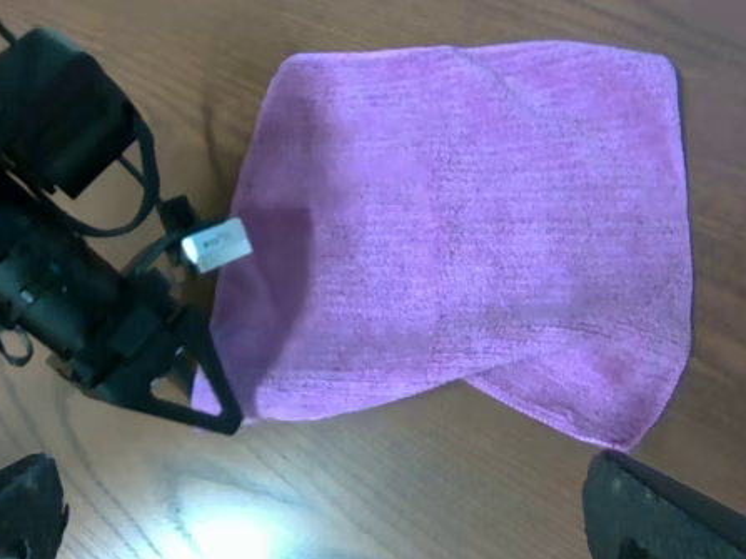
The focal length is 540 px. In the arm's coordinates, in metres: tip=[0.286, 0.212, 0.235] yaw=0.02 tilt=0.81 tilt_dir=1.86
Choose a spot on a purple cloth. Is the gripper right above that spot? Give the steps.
Purple cloth: pixel (459, 206)
Spot straight below the gripper: (428, 496)
Error right in the image ≈ 0.033 m
Error up in the image ≈ 0.184 m
Image right, in the arm's axes = (cos(yaw), sin(yaw)) = (cos(0.02), sin(0.02)) = (1.000, 0.020)
Image up, in the arm's axes = (-sin(yaw), cos(yaw)) = (-0.020, 1.000)
Move = error right · image right + error up · image up = 0.033 · (1.000, 0.020) + 0.184 · (-0.020, 1.000) = (0.029, 0.185) m
Goal = tip + move = (0.286, 0.212) + (0.029, 0.185) = (0.315, 0.397) m
Distance to move = √(0.029² + 0.185²) = 0.187 m
Lined up (within 0.02 m)? 0.187 ≥ 0.02, so no
